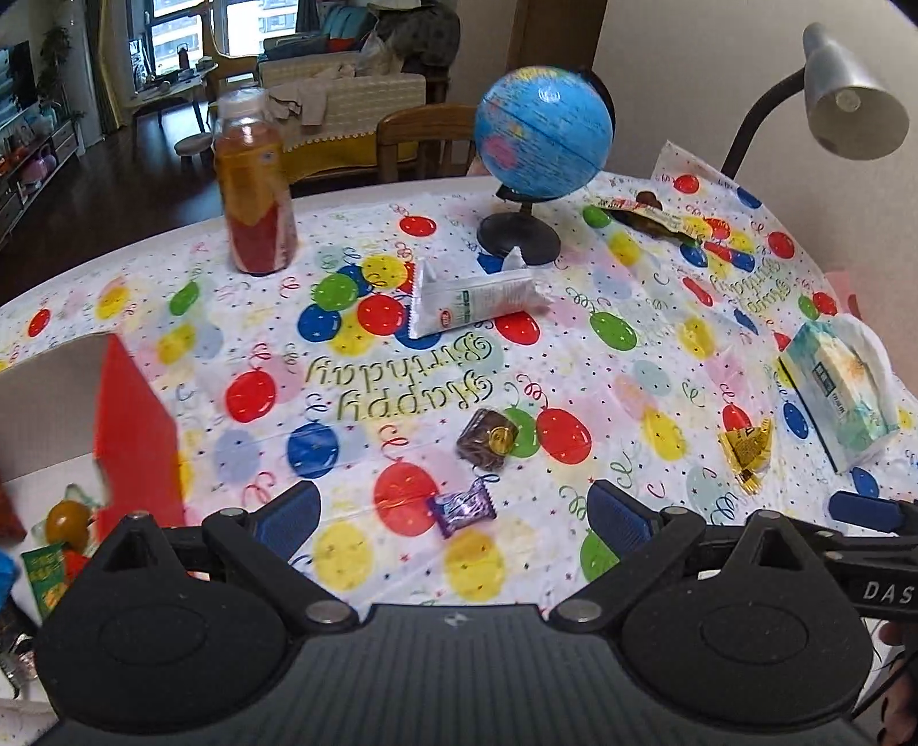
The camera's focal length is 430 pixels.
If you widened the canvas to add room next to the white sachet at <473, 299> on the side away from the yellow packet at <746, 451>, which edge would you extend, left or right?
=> Left
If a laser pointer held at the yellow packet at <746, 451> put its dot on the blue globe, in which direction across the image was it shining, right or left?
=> Left
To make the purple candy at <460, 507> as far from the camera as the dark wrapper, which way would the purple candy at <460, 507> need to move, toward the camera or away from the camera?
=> Away from the camera
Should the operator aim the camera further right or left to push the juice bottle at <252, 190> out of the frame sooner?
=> Right
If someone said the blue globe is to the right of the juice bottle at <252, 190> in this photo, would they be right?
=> Yes
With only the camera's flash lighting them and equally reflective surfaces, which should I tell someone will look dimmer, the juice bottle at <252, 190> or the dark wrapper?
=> The dark wrapper
